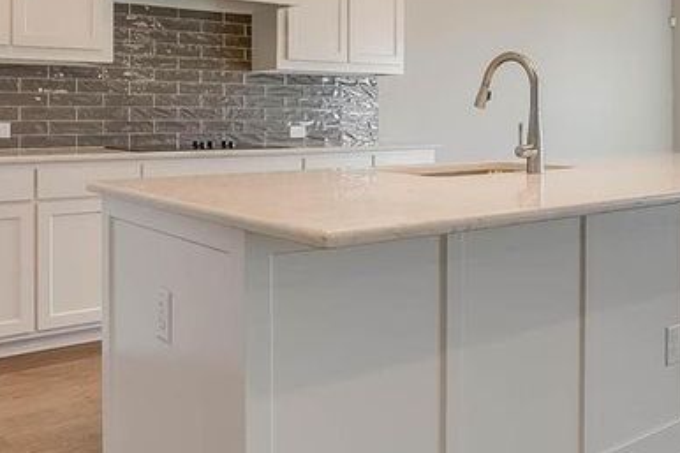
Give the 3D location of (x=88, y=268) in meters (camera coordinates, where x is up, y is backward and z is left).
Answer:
(-0.18, -3.68, 1.18)

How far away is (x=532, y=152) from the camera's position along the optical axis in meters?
2.53

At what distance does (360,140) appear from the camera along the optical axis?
531 cm

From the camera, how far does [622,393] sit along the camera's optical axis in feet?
7.53

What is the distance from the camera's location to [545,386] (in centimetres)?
208

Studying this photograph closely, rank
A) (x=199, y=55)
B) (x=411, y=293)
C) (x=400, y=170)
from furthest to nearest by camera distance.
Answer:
1. (x=199, y=55)
2. (x=400, y=170)
3. (x=411, y=293)

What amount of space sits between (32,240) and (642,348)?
2.58 m

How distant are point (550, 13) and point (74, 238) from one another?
457 centimetres

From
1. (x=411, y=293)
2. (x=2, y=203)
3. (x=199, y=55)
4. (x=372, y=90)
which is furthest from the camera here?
(x=372, y=90)

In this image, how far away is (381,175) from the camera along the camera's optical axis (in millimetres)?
2294

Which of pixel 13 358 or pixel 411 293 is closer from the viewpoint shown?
pixel 411 293

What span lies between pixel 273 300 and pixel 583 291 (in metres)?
1.00

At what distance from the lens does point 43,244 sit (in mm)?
3523

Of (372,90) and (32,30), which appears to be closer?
(32,30)

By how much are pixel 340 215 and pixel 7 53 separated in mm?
2814

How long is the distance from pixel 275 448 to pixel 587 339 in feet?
3.26

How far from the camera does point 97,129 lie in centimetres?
413

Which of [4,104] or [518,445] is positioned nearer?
[518,445]

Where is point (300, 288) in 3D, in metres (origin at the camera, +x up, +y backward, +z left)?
(-0.12, -1.58, 0.08)

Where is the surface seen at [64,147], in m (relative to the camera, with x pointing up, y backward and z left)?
(0.43, -4.02, 1.44)

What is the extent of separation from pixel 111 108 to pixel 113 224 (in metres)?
2.30

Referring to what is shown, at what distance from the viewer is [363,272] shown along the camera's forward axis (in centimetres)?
168

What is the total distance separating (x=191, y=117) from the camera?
4.46 meters
